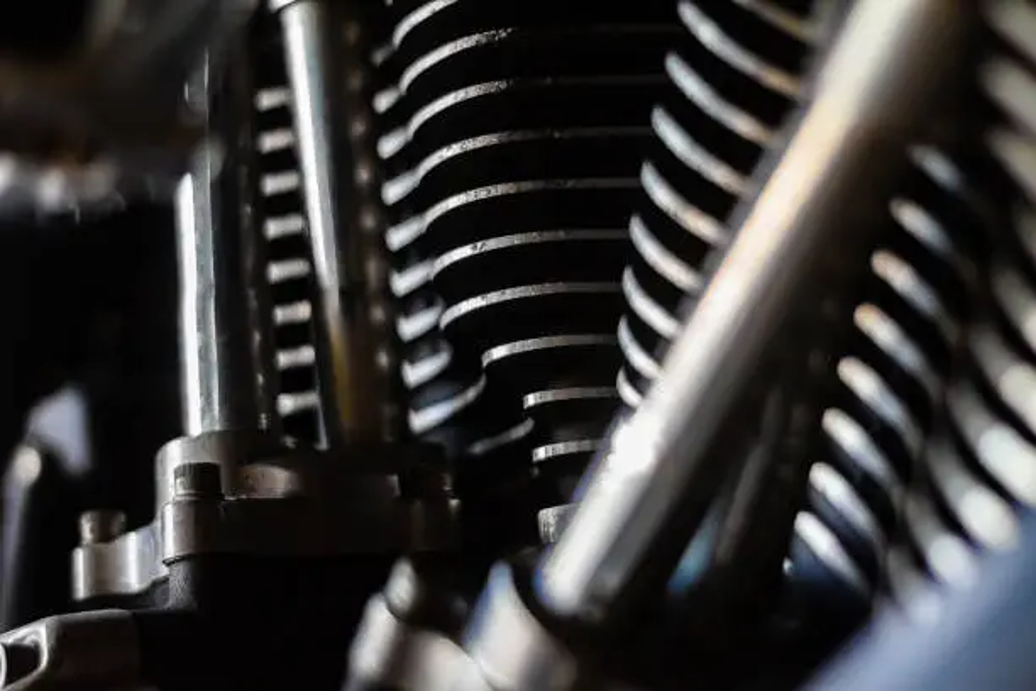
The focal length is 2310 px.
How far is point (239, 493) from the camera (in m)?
0.612
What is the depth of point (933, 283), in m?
0.514
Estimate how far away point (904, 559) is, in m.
0.517
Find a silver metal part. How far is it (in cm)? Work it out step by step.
Position in the image: (259, 514)
Edge pixels: (77, 551), (452, 500)
Size in the image = sqrt((452 - 77)^2 + (551 - 500)^2) = 378 px
Physical size: about 10.0 cm
Distance = focal length * physical size / size in the image = 2310 * 10.0 / 378 = 61.1 cm
